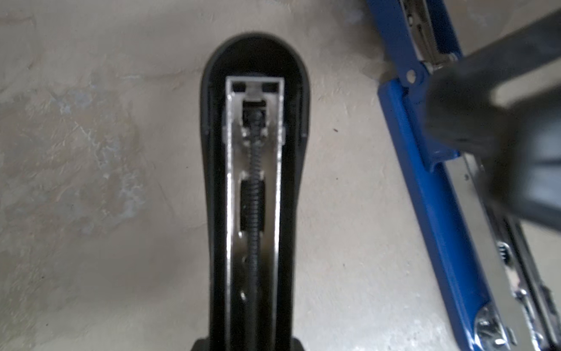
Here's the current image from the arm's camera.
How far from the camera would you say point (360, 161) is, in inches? 7 in.
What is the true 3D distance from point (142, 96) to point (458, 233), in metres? 0.18 m.
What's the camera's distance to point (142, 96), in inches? 6 in.
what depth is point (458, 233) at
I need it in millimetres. 161 mm.
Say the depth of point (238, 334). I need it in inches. 3 in.
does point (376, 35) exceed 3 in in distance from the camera Yes.
